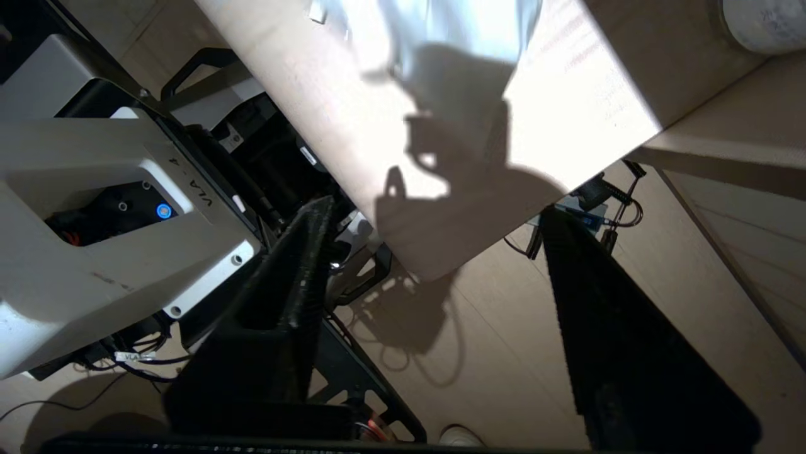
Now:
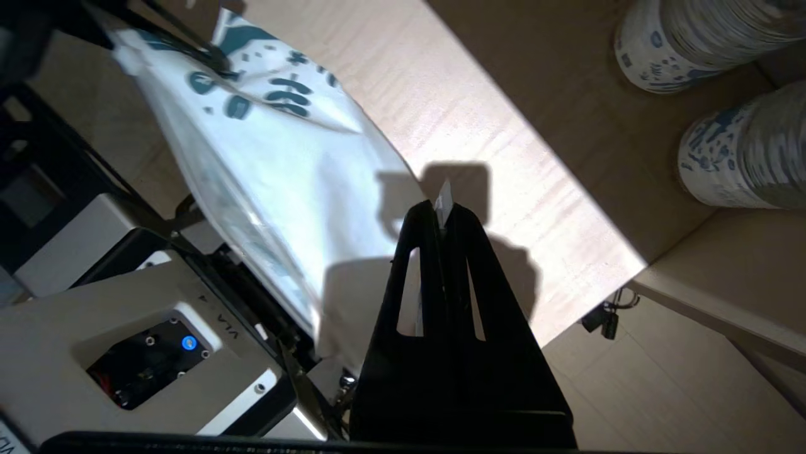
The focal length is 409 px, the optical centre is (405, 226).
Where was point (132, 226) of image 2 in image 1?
[92, 75]
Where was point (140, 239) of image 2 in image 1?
[104, 94]
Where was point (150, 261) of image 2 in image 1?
[114, 117]
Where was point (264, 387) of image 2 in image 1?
[241, 259]
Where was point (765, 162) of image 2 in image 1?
out of view
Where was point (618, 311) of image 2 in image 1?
[618, 229]
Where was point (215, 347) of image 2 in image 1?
[185, 209]
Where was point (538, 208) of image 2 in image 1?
[544, 53]
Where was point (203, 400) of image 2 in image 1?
[167, 253]
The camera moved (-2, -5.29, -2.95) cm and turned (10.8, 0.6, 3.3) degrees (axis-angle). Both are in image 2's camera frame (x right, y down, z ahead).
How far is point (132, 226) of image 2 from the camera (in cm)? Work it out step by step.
Match in image 1: (92, 75)
Lens distortion: small
Without the rotation = (92, 75) rotated by (-10.8, -0.6, -3.3) degrees = (94, 174)
Parallax in y = 174 - 226 = -52 px
Pixels from centre = 174 - 226 = -52 px
Depth = (focal length * move down - pixels from centre * move ahead) / parallax = (409 * (-5.29) - (-52) * (-2.95)) / (-52) = (-2163.61 - 153.4) / (-52) = -2317.01 / (-52) = 44.6 cm
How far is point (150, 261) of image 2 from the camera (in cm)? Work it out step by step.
Match in image 1: (114, 117)
Lens distortion: small
Without the rotation = (114, 117) rotated by (-10.8, -0.6, -3.3) degrees = (112, 212)
Parallax in y = 212 - 261 = -49 px
Pixels from centre = 212 - 226 = -14 px
Depth = (focal length * move down - pixels from centre * move ahead) / parallax = (409 * (-5.29) - (-14) * (-2.95)) / (-49) = (-2163.61 - 41.3) / (-49) = -2204.91 / (-49) = 45.0 cm
